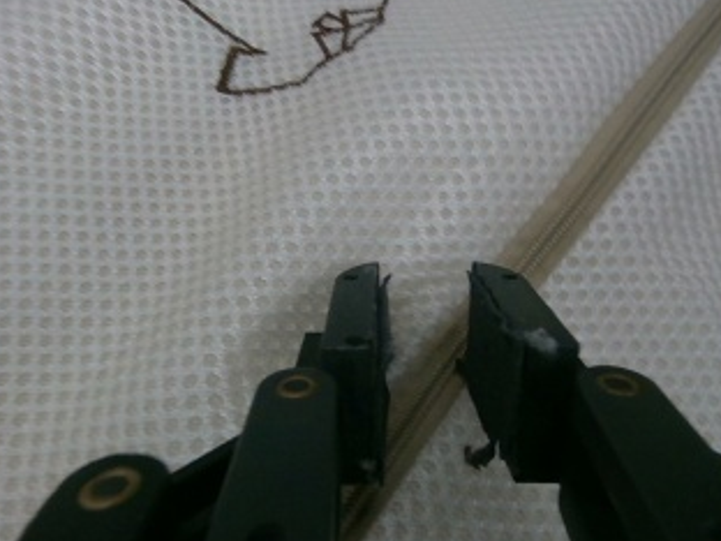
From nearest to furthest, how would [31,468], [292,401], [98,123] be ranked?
[292,401]
[31,468]
[98,123]

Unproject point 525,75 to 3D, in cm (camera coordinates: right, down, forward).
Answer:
(4.5, -5.3, 13.3)

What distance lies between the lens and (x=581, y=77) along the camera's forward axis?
0.440 feet

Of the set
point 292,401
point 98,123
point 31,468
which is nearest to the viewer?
point 292,401

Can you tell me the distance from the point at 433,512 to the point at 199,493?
0.049 meters

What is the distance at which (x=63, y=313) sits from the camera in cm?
11.9

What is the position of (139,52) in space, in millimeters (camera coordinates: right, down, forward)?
(-62, -62, 145)

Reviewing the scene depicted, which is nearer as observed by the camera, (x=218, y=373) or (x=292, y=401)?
(x=292, y=401)

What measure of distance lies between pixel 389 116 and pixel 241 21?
6.4 cm

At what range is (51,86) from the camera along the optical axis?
13.4cm

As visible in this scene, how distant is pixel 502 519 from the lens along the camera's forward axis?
0.094m

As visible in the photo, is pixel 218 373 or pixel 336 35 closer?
pixel 218 373

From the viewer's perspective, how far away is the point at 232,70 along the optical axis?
0.508 feet

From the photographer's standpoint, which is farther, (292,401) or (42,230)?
(42,230)

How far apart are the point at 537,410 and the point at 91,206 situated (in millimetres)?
118

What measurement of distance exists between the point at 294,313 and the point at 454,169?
0.168ft

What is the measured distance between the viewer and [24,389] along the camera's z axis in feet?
0.357

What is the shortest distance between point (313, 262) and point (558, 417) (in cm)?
6.3

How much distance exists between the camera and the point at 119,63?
14.3 cm

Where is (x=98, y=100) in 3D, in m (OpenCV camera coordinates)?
(-0.071, -0.046, 0.139)

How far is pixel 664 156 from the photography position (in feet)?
0.407

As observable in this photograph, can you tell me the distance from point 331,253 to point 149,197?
57 millimetres

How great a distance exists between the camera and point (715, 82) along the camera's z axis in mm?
137
